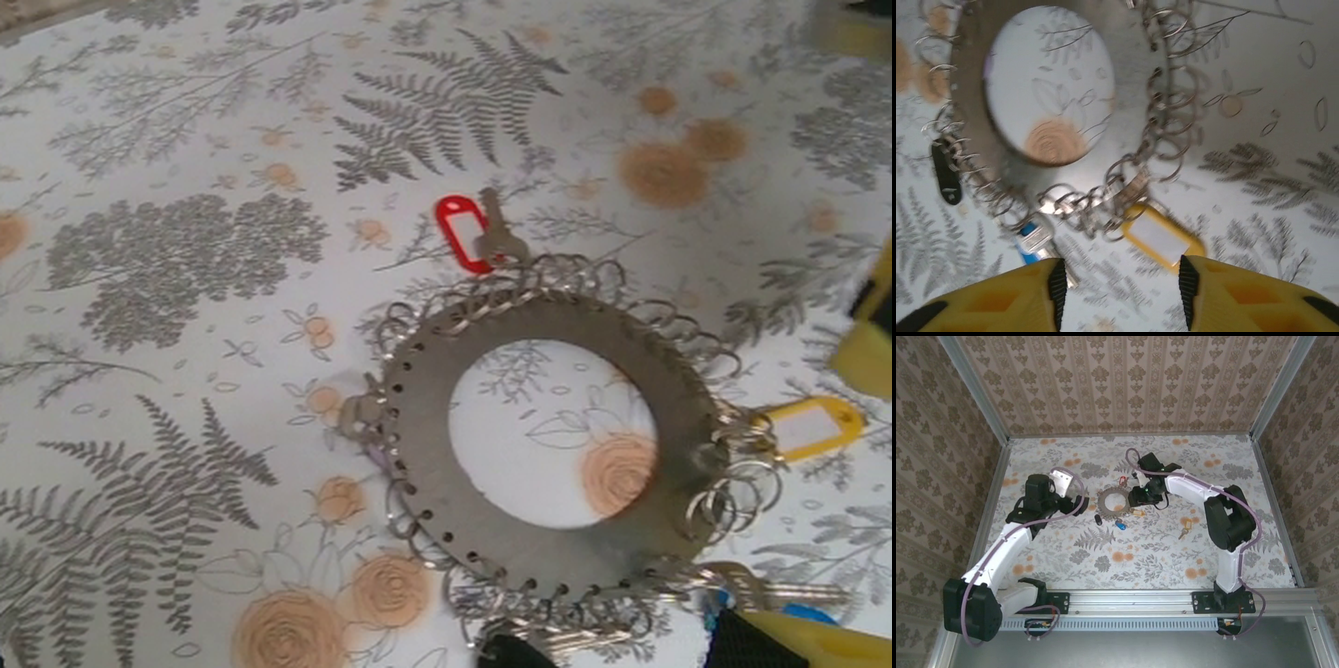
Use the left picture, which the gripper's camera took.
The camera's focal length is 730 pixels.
Relative to the TCP, is the keys at (584, 640) off to the right?

Yep

Estimate depth: the keys at (584, 640). [m]

About 0.257 m

